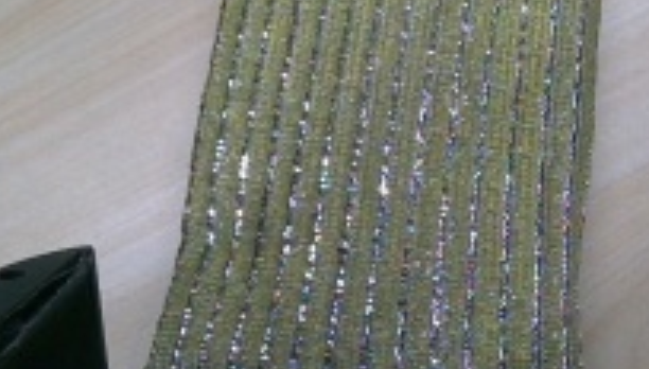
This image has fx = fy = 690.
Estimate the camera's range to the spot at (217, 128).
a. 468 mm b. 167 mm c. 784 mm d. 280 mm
b
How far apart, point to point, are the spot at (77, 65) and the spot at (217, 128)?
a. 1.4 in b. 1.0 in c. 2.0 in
c
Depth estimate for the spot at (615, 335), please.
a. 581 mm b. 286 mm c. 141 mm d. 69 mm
c
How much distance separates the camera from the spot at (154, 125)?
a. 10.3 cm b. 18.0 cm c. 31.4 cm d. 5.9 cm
b
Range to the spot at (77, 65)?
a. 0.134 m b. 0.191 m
b
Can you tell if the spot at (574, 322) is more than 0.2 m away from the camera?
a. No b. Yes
a
